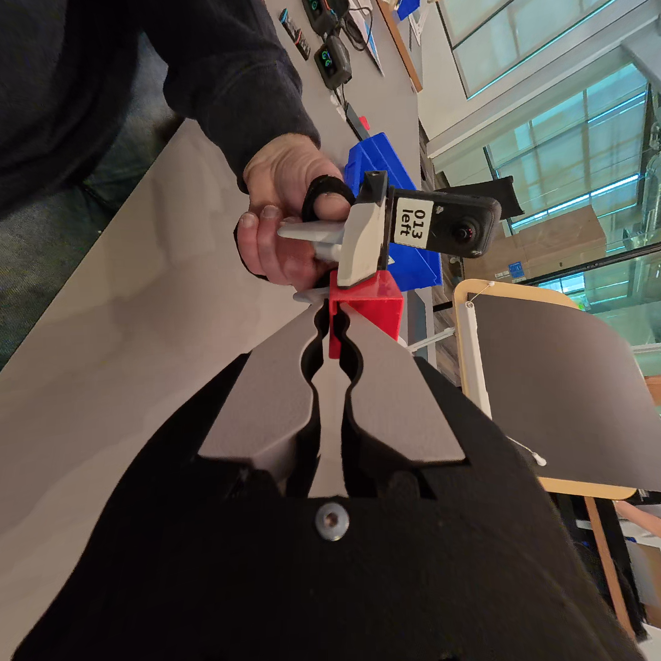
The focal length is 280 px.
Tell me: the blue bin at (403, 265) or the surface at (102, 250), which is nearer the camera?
Going with the surface at (102, 250).
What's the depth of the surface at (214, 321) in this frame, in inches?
11.6 inches, roughly.
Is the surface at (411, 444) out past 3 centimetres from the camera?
yes
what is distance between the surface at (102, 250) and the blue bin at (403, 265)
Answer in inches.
Just about 20.7 inches.
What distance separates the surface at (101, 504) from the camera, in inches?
Close to 7.7 inches.
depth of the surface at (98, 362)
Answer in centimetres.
I'd say 21.3 centimetres.
